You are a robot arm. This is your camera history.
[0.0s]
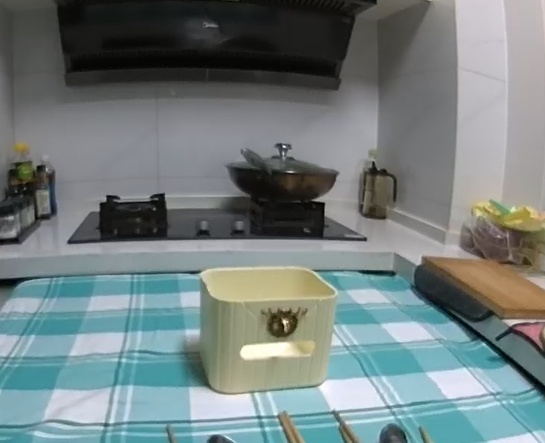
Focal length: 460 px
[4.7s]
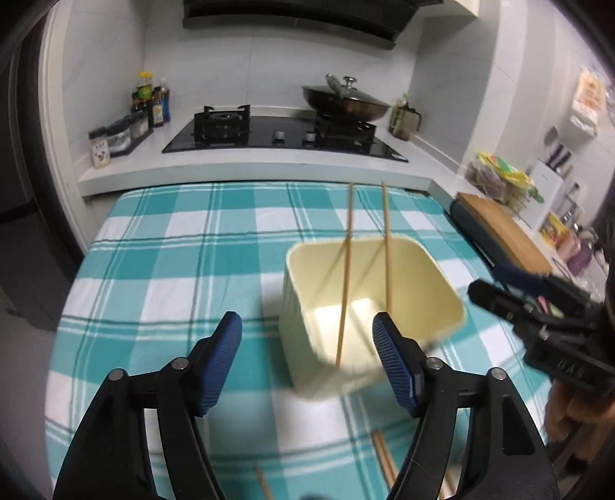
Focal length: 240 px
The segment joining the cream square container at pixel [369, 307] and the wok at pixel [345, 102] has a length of 61 centimetres.
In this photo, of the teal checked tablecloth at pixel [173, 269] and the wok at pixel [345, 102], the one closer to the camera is the teal checked tablecloth.
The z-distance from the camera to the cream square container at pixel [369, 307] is 33 centimetres.
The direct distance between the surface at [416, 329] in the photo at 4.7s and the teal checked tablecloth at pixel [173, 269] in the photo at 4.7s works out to 36 centimetres.
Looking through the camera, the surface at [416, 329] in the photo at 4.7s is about 26 centimetres away.
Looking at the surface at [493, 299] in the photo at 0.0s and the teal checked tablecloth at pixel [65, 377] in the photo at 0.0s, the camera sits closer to the teal checked tablecloth at pixel [65, 377] in the photo at 0.0s.
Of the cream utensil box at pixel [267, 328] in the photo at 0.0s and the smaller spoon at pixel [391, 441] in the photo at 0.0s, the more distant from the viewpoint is the cream utensil box.
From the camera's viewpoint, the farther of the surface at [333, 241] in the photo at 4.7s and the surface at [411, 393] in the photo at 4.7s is the surface at [333, 241] in the photo at 4.7s.
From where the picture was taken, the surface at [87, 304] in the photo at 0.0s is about 80 centimetres away.
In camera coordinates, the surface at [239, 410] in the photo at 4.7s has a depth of 21 centimetres.
